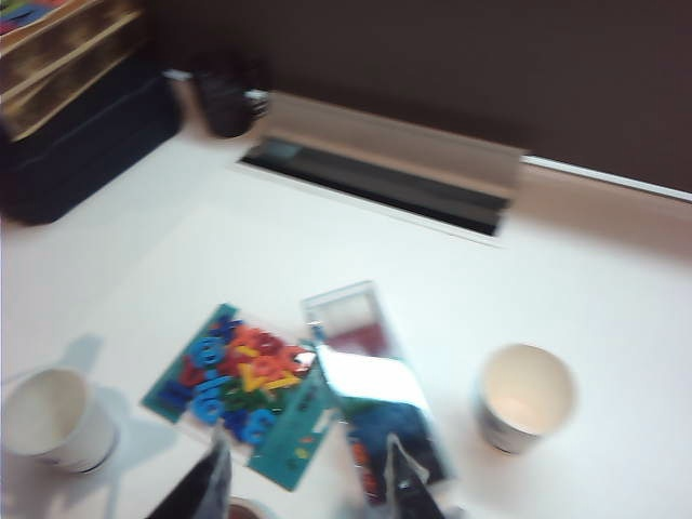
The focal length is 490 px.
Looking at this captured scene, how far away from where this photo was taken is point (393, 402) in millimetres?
426

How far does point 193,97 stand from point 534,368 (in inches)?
26.69

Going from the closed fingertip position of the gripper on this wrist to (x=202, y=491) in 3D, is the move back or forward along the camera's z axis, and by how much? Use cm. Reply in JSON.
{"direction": "back", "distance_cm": 1.7}

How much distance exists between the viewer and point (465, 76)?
1.918 feet

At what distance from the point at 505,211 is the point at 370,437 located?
1.112 feet

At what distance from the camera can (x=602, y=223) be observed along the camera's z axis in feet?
1.938

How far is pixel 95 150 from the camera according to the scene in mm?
645

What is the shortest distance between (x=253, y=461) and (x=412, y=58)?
478mm

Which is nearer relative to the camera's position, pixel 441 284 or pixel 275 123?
pixel 441 284

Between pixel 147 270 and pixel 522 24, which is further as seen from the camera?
pixel 147 270

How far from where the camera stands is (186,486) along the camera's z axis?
0.264 ft

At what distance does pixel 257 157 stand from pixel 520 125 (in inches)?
14.04

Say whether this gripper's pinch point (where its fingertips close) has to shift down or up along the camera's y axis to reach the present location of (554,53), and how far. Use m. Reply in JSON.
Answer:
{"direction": "up", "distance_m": 0.252}

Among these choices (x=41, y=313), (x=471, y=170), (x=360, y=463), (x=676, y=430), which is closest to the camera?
(x=360, y=463)

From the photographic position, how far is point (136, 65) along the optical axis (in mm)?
703

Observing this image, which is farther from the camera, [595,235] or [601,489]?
[595,235]

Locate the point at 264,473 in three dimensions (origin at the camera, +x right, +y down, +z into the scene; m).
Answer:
(-0.077, 0.188, 0.431)

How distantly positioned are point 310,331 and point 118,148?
1.272 ft

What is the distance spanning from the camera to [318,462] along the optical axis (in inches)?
17.14

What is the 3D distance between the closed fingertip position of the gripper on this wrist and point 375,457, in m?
0.328

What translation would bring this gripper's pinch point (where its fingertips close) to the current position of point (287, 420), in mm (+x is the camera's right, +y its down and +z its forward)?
(-52, 114, 363)

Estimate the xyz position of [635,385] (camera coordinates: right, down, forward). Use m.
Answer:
(0.265, 0.119, 0.463)

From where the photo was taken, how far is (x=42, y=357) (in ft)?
1.697

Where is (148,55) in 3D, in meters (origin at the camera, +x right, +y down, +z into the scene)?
(-0.300, -0.298, 0.728)

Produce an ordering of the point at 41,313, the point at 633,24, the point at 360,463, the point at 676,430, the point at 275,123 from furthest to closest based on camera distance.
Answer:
the point at 275,123 → the point at 41,313 → the point at 633,24 → the point at 676,430 → the point at 360,463

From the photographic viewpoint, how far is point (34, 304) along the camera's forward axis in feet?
1.845

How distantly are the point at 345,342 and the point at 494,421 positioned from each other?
0.501 feet
